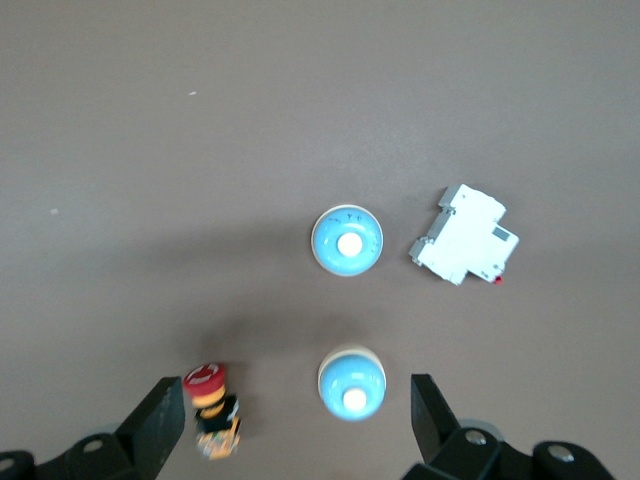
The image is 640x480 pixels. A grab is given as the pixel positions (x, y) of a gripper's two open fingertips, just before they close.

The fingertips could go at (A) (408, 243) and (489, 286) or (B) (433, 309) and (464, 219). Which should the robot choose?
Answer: A

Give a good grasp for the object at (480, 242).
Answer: [[451, 286], [478, 189]]

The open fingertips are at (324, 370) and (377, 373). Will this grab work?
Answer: No

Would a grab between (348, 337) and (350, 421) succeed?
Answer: Yes

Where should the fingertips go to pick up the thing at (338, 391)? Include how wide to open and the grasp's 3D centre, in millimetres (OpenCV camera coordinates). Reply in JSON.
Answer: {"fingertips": [[307, 386], [394, 372]], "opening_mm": 81, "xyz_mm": [27, 128, 359]}

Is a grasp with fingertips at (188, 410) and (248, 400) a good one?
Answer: Yes

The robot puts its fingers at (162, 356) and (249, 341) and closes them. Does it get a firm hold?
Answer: No

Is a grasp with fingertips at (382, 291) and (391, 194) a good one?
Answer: No

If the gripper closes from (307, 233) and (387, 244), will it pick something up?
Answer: Yes

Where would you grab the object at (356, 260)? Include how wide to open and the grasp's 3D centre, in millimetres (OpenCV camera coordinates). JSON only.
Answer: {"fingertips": [[308, 266], [385, 214]], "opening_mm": 83, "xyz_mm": [22, -1, 346]}

